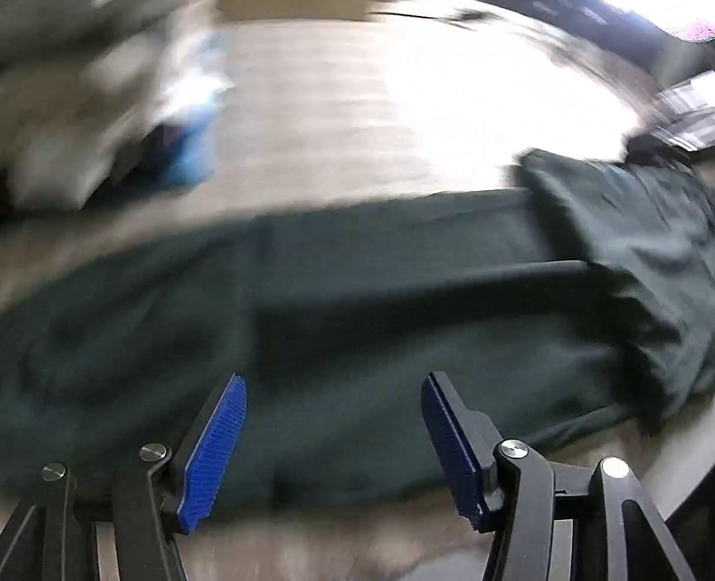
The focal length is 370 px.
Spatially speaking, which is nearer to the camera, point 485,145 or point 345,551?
point 345,551

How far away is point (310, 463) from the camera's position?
0.17m

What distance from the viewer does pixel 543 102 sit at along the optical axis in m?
0.39

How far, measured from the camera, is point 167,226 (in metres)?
0.23

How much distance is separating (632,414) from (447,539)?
17.1 centimetres

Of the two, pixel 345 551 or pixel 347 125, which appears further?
pixel 347 125

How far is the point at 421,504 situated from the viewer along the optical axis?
0.17 metres

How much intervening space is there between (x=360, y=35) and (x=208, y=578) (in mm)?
560

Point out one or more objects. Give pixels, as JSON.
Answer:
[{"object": "dark garment", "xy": [340, 319]}]

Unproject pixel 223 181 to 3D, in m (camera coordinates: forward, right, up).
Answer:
(0.257, -0.102, 0.083)

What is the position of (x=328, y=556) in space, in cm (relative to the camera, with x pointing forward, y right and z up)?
(15.6, -1.3, -14.2)

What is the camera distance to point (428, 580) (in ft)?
0.51

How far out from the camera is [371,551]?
0.16 meters

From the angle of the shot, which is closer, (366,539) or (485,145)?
(366,539)

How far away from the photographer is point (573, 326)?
220mm

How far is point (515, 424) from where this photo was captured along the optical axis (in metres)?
0.19

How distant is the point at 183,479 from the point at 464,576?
18.8 centimetres

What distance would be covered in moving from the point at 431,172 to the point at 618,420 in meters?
0.25
